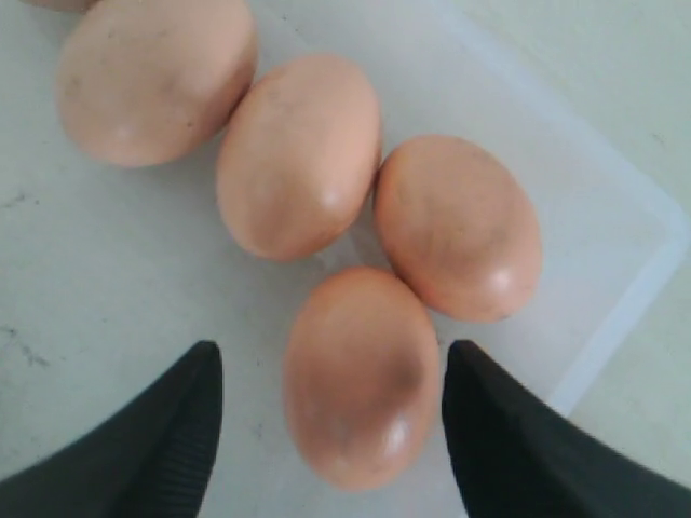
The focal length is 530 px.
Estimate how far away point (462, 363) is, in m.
0.105
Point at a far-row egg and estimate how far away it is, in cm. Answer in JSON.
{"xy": [362, 378], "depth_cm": 12.6}
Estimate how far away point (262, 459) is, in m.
0.161
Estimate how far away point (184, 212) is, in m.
0.166
